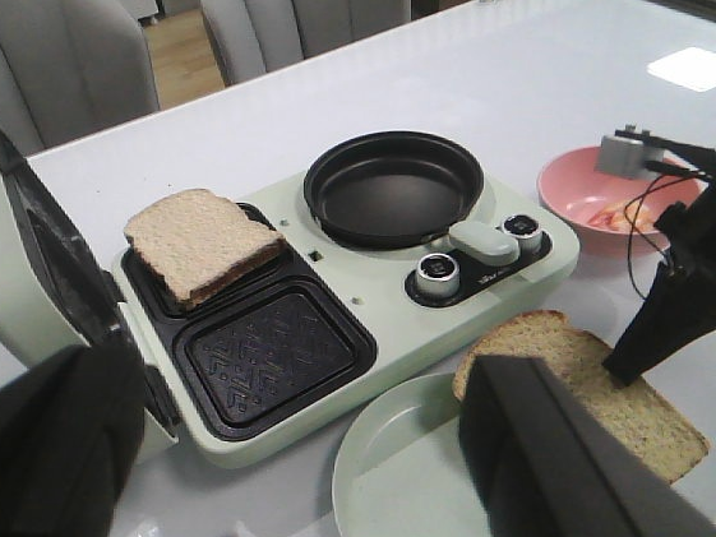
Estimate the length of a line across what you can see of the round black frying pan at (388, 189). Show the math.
Actual size ≈ 16.4 cm
Edge pixels: (304, 190), (481, 190)
Size in pixels = 481 - 304 = 177 px
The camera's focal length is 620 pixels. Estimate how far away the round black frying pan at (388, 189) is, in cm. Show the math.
Depth = focal length × actual size / size in pixels = 620 × 16.4 / 177 = 57.4 cm
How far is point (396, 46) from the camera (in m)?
0.964
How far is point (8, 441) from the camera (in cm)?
8.1
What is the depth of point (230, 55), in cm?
127.9
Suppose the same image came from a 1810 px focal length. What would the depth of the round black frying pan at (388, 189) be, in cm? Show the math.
Depth = focal length × actual size / size in pixels = 1810 × 16.4 / 177 = 167.7 cm
